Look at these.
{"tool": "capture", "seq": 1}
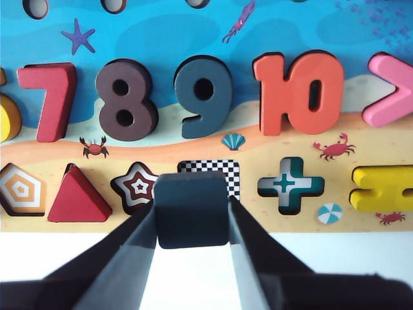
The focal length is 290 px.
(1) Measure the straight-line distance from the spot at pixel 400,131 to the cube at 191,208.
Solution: 12.1 cm
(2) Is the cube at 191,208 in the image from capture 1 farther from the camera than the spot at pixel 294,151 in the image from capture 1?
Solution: no
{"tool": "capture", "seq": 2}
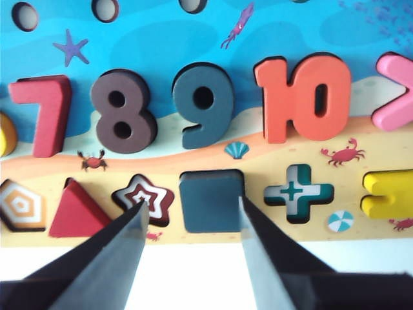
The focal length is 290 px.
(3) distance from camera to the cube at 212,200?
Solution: 16.0 cm
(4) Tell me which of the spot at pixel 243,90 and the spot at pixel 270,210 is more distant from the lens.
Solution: the spot at pixel 270,210
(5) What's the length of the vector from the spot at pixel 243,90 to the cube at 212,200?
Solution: 6.1 cm
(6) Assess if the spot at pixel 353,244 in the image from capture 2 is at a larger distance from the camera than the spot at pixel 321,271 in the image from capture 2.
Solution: yes
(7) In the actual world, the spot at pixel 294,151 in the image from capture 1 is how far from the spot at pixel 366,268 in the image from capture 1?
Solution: 9.1 cm
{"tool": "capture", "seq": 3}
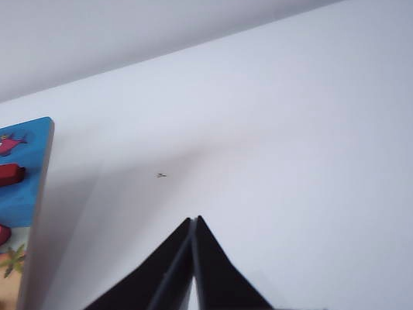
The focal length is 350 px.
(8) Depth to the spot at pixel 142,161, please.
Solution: 33.4 cm
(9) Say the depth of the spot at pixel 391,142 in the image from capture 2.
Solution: 15.1 cm
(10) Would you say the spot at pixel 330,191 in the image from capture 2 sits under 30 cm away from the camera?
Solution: yes
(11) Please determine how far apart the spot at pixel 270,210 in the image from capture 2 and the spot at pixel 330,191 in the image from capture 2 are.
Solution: 3.4 cm
